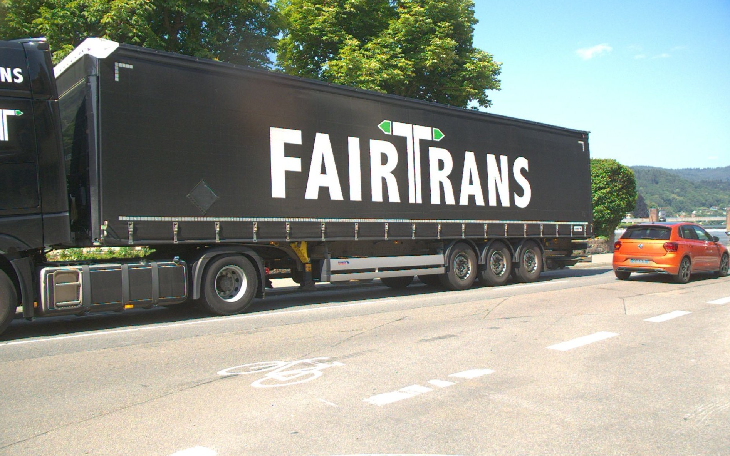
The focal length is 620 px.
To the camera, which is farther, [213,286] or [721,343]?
[213,286]

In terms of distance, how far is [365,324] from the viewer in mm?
9121

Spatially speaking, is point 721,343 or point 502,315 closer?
point 721,343

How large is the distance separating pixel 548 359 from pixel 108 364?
15.7ft

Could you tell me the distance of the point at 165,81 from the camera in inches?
376

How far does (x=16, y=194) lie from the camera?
8.56 metres

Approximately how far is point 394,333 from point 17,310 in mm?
5042

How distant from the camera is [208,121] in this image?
10069 millimetres

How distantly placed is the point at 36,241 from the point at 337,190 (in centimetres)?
524

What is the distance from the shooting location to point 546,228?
16.2 m

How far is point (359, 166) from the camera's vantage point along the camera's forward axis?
1227 cm

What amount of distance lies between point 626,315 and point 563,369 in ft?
13.2

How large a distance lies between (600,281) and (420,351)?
9.55 metres

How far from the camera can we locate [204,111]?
1004 centimetres

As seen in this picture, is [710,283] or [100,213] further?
[710,283]

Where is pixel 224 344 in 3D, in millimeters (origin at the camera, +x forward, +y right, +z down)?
(7761, -1748, 1385)

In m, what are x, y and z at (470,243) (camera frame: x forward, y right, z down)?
(14.50, 2.47, 0.35)

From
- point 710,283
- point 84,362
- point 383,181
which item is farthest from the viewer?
point 710,283

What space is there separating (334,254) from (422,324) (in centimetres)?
360

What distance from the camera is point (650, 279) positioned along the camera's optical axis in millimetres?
15921

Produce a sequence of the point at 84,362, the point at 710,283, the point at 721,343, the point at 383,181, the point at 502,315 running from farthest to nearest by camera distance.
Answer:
the point at 710,283 > the point at 383,181 > the point at 502,315 > the point at 721,343 > the point at 84,362

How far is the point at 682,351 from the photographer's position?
7339 mm

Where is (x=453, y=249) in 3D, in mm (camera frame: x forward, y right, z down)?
(13944, 1988, 460)
